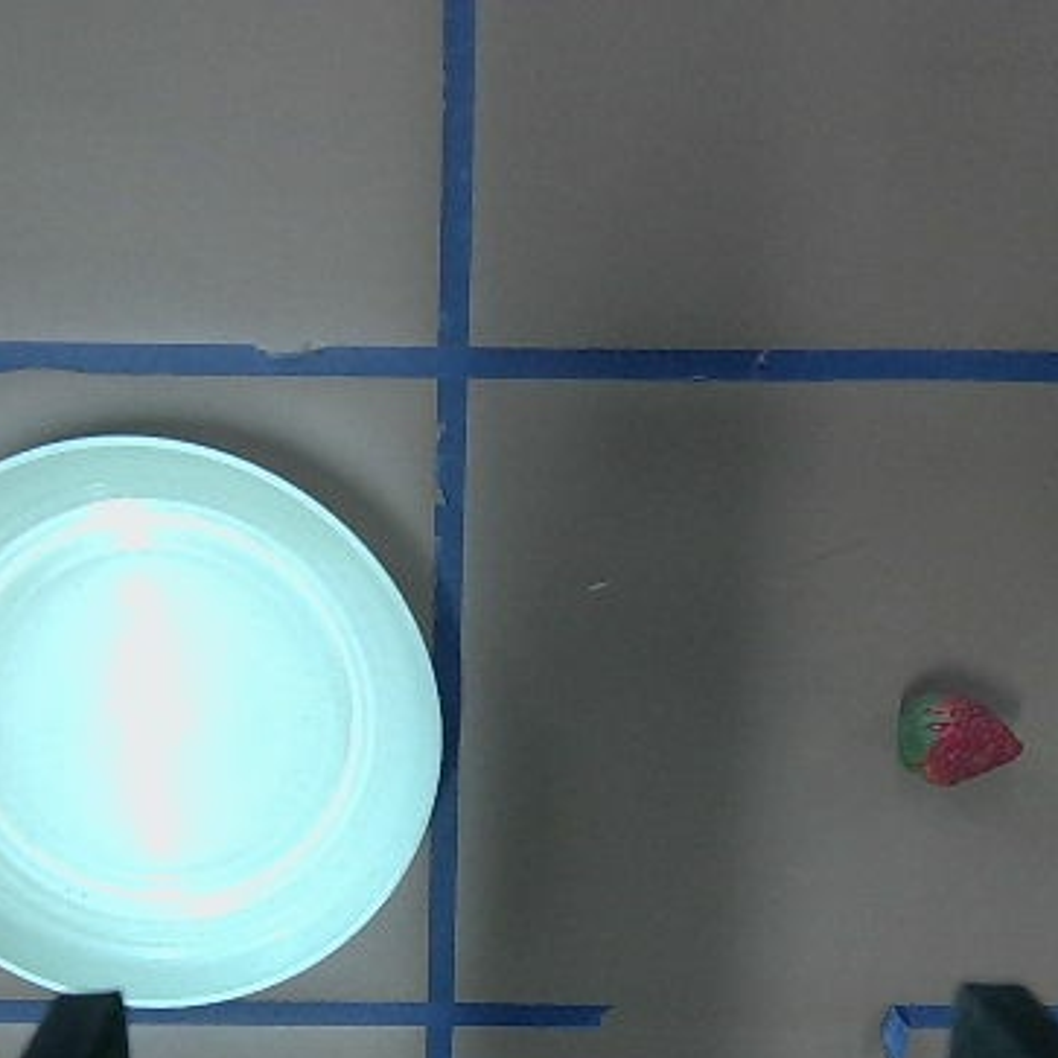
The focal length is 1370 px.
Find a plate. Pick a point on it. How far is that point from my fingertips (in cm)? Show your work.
Where the fingertips would meet: at (535, 1025), depth ≈ 15.9 cm
Plate: at (144, 706), depth ≈ 46.6 cm
Ahead = object depth - fingertip depth = 46.6 - 15.9 = 30.7 cm
Right of the fingertips ≈ -11.1 cm
Down from the fingertips ≈ -3.4 cm
Distance = sqrt(ahead^2 + right^2 + down^2) = sqrt(30.7^2 + (-11.1)^2 + (-3.4)^2) = 32.8 cm
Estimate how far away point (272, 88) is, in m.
0.416
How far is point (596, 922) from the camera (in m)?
0.497
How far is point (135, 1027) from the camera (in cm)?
50.9
